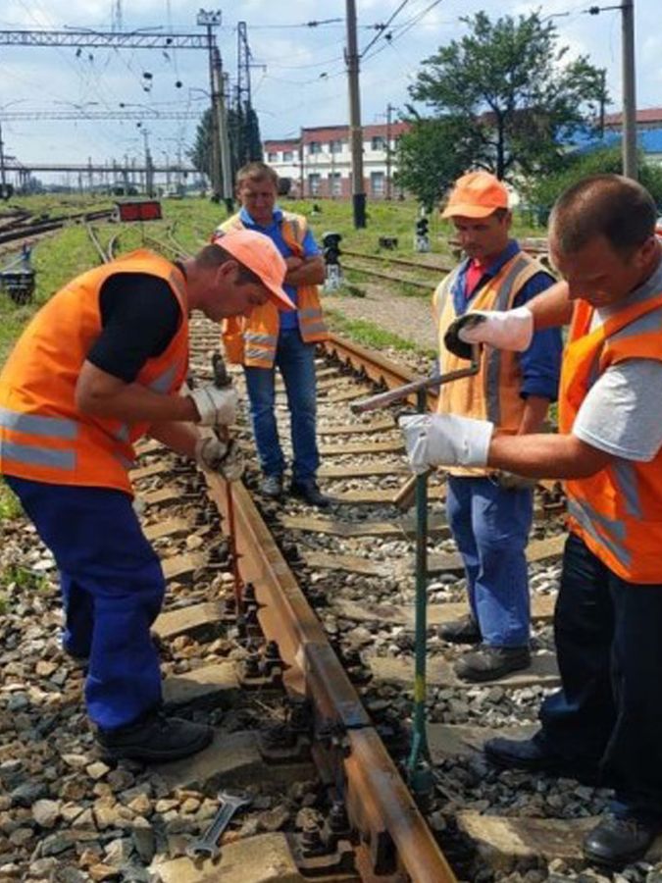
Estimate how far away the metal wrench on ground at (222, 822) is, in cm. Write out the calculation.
Endpoints: (237, 795), (195, 859)
Actual span: about 21.6 cm
Apparent span = sqrt((237 - 195)^2 + (859 - 795)^2) = 77 px
Focal length: about 1080 px
Distance = focal length * actual span / apparent span = 1080 * 21.6 / 77 = 303.0 cm
